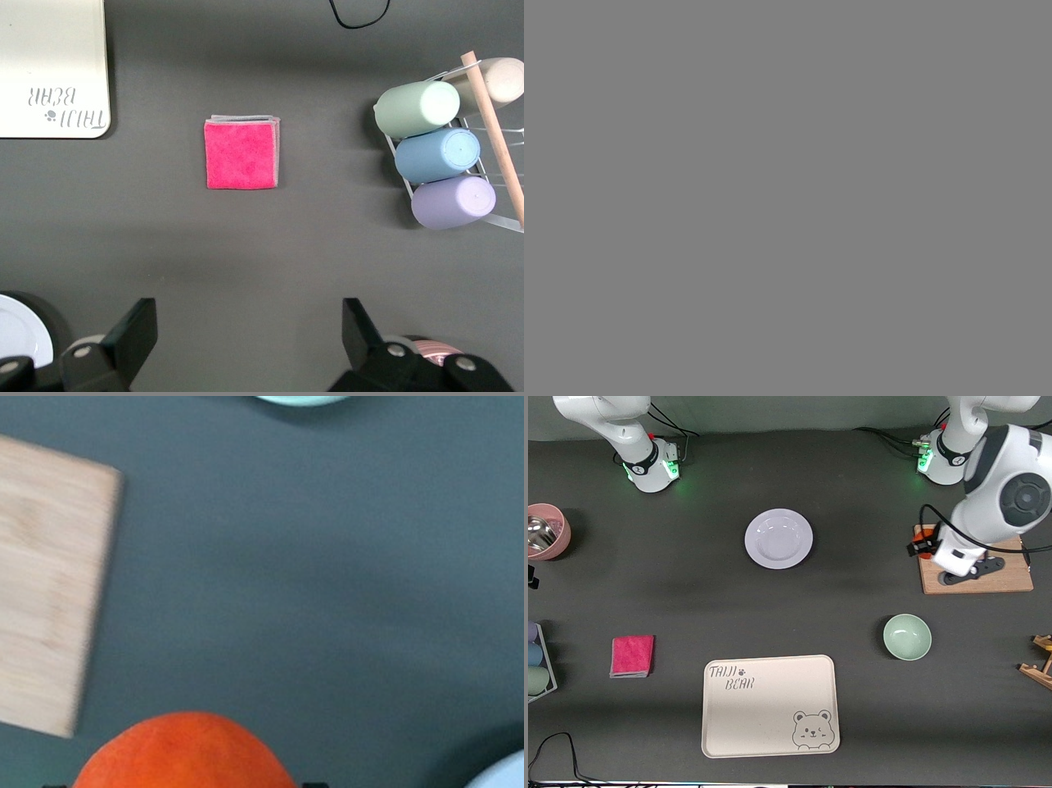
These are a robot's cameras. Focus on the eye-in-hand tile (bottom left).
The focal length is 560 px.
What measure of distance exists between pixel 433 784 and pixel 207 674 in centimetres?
23.1

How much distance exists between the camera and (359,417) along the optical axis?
394 millimetres

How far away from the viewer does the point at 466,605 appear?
44.7 centimetres

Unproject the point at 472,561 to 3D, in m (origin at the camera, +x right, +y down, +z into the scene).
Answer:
(0.157, -0.022, 0.434)

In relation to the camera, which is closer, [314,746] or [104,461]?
[104,461]

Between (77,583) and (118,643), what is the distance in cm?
6.5

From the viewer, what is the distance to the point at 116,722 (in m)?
0.483

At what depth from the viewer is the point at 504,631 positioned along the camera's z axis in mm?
456

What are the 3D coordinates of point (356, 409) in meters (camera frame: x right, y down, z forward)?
(0.064, -0.123, 0.392)

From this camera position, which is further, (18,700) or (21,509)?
(18,700)

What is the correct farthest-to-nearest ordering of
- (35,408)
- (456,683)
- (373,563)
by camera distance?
(456,683), (373,563), (35,408)

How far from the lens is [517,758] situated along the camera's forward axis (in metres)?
0.468

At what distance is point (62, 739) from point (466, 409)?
1.370 feet

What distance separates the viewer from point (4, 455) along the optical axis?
383 millimetres

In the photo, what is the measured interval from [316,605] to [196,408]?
0.171 meters

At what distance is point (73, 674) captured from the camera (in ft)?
1.475

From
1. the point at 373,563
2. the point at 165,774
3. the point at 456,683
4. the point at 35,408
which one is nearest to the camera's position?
the point at 165,774

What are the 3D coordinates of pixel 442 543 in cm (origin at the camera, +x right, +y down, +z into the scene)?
(13.3, -3.6, 42.8)

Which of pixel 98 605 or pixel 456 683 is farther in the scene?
pixel 456 683

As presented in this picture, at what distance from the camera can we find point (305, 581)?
438mm

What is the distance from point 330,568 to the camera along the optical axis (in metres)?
0.434

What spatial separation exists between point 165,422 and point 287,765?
0.309 meters

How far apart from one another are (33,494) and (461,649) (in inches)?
13.76
